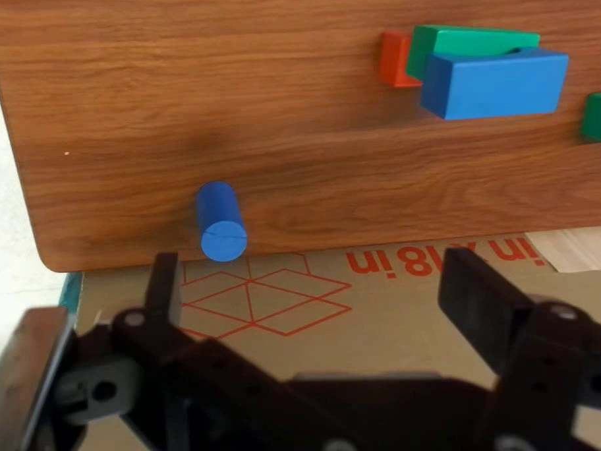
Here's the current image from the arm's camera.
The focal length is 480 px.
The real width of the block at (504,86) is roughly 1.2 in.
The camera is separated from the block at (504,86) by 9.5 in.
